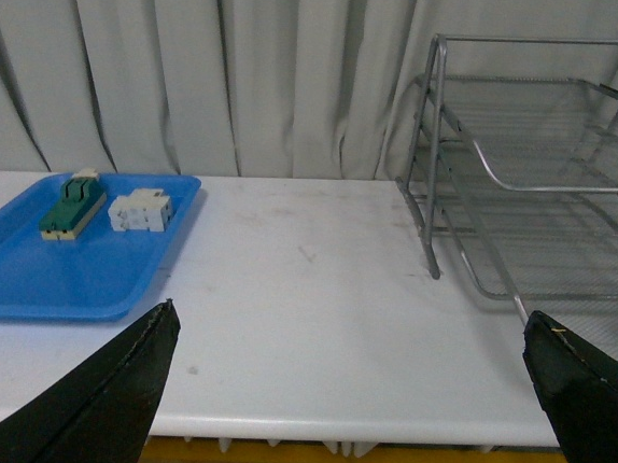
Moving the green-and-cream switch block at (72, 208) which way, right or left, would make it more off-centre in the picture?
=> Left
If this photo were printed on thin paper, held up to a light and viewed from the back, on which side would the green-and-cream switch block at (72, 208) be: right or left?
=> Right
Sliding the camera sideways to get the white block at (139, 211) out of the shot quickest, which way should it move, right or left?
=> Right
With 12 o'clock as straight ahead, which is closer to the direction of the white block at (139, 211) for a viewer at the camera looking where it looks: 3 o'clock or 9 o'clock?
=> 9 o'clock
